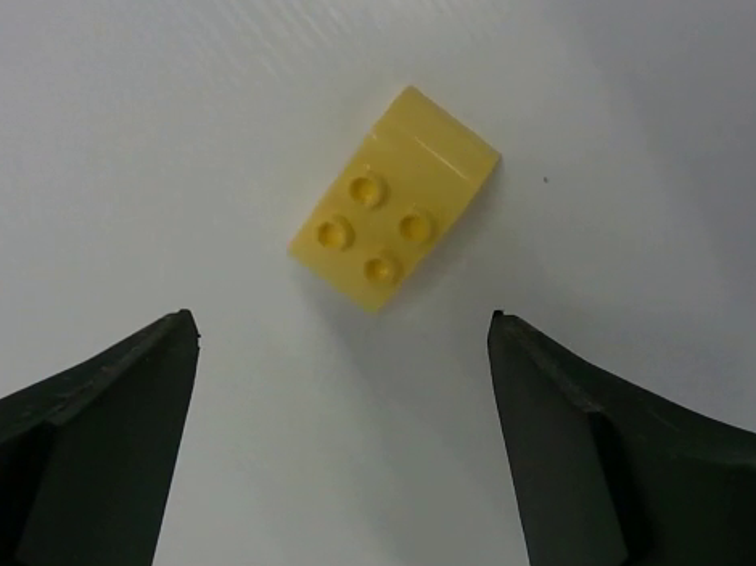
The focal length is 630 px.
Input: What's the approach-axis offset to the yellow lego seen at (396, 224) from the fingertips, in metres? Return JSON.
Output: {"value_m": 0.030}
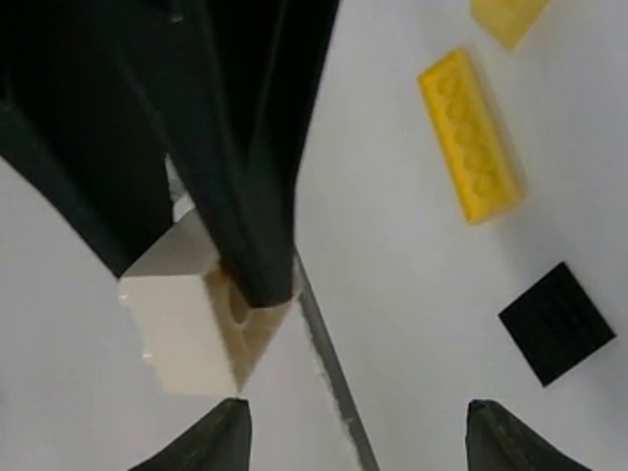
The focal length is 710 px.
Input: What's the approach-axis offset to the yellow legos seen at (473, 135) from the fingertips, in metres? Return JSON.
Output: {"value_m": 0.251}
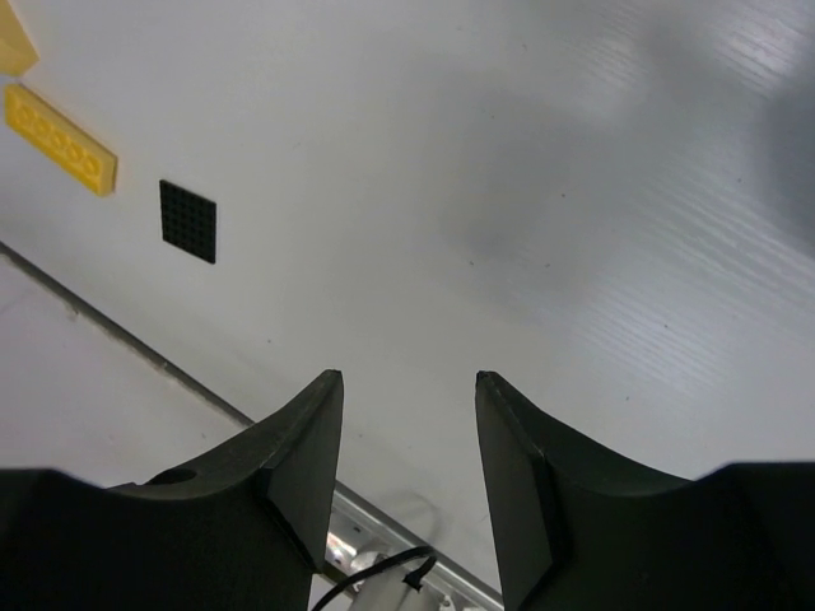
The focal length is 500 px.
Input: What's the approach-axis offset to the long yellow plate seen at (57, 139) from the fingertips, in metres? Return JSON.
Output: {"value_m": 0.248}
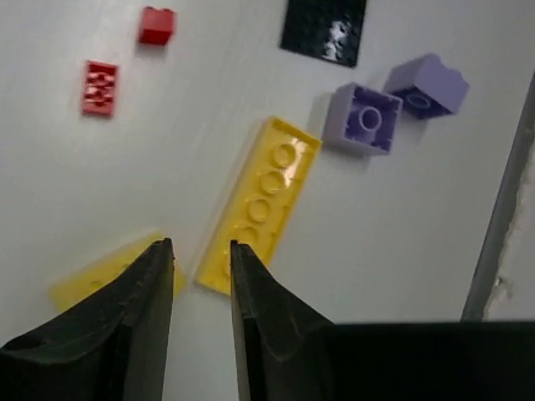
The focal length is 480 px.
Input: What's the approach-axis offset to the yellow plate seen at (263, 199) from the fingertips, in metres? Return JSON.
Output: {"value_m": 0.078}
